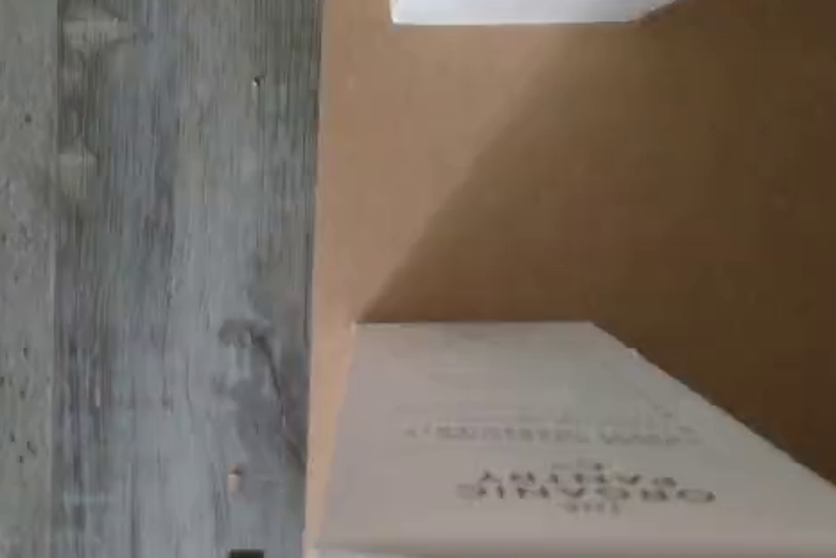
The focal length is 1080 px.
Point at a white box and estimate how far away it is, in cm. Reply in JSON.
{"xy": [510, 451], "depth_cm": 15.2}
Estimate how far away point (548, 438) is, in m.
0.159
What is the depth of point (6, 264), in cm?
37.2
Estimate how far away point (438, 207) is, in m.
0.296
